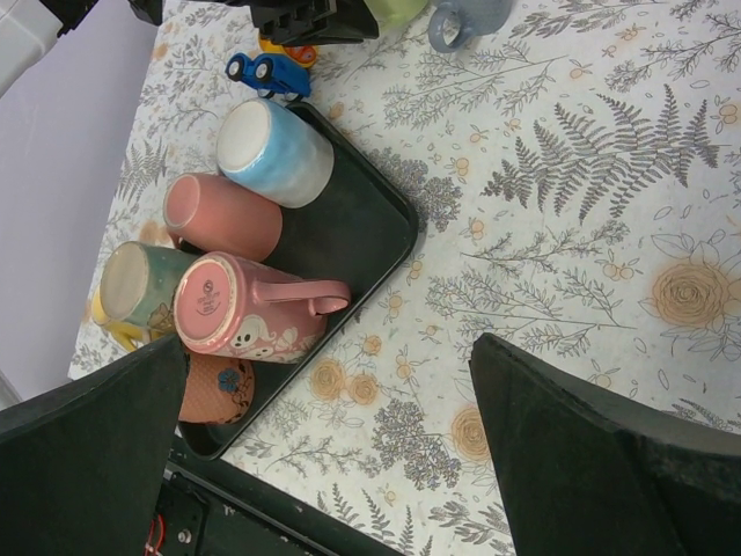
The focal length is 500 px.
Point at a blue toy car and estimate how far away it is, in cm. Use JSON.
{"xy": [272, 74], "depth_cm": 51.5}
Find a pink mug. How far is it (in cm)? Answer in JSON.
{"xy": [251, 312], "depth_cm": 40.0}
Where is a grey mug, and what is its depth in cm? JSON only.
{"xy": [479, 23], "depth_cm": 42.1}
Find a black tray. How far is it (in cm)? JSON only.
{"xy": [327, 249], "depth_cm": 49.9}
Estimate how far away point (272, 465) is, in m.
0.488
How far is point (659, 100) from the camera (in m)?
0.351
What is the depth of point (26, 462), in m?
0.072
